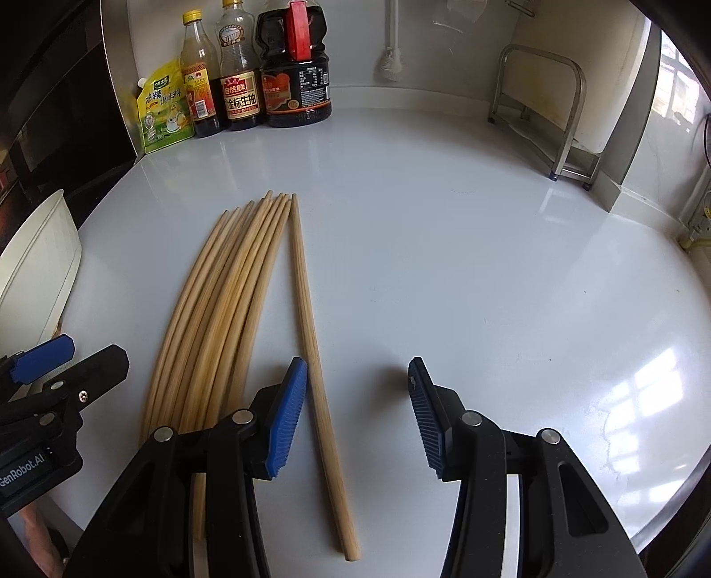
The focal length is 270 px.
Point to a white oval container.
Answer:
(40, 258)

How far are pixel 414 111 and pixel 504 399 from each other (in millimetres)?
452

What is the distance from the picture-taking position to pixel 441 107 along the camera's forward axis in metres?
0.371

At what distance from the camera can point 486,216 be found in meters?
0.200

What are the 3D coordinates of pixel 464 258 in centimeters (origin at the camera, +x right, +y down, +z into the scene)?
(7.2, -3.0, 17.2)

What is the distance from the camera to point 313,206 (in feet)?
0.675

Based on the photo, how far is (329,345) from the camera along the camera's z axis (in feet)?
0.454

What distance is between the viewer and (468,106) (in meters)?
0.362

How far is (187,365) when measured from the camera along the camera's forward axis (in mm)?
127

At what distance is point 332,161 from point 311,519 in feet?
0.947

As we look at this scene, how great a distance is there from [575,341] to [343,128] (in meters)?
0.353

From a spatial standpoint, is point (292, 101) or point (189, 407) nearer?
point (189, 407)

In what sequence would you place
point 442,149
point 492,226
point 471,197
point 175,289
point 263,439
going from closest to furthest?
point 263,439 < point 175,289 < point 492,226 < point 471,197 < point 442,149

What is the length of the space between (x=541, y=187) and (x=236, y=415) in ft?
1.124

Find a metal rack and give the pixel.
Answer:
(547,102)

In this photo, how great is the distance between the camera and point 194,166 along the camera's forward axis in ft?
0.911

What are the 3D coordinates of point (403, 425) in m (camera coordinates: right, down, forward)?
(0.021, 0.055, 0.114)

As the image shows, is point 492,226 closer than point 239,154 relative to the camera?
Yes

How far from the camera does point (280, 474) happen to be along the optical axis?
101 mm
